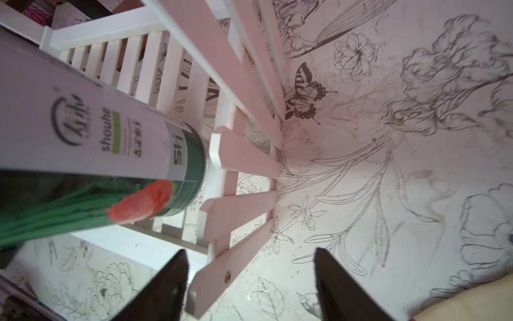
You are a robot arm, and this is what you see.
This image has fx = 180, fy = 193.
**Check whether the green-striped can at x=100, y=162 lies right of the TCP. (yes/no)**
No.

